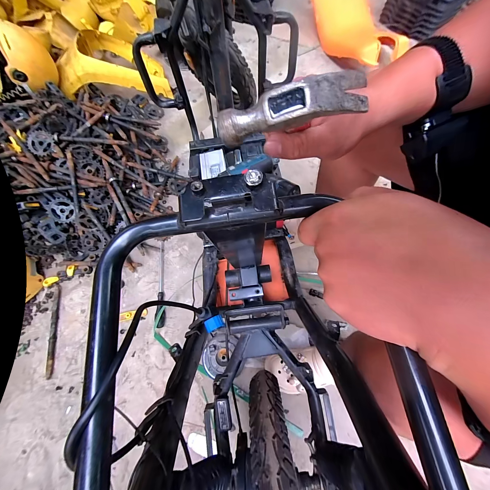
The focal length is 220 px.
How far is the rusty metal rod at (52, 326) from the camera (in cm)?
73.3
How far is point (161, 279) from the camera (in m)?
0.747
